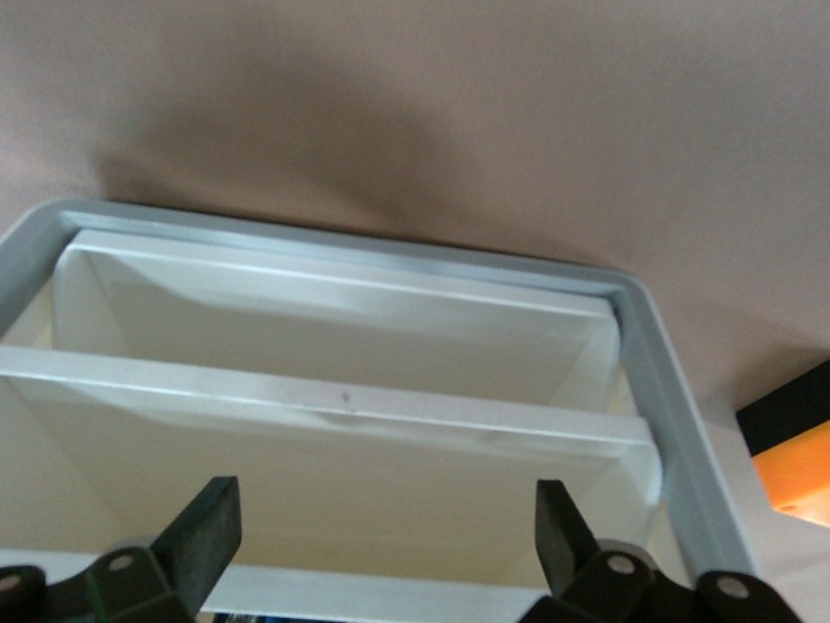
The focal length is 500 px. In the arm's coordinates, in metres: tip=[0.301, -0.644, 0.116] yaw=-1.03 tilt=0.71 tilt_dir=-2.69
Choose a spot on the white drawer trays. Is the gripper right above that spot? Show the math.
White drawer trays: pixel (336, 404)
Spot straight below the gripper: (396, 425)
Gap right in the image ≈ -0.021 m
Gap up in the image ≈ 0.009 m
Image right, in the arm's axes = (cos(yaw), sin(yaw)) = (cos(-1.03), sin(-1.03)) = (0.515, -0.857)
Image up, in the arm's axes = (-sin(yaw), cos(yaw)) = (0.857, 0.515)
Move = gap right * image right + gap up * image up = -0.021 * (0.515, -0.857) + 0.009 * (0.857, 0.515) = (-0.003, 0.023) m
New position = tip + move = (0.301, -0.644) + (-0.003, 0.023) = (0.298, -0.621) m
Distance to move = sqrt((-0.003)^2 + 0.023^2) = 0.023 m
Lined up (within 0.02 m)? 0.023 >= 0.02, so no
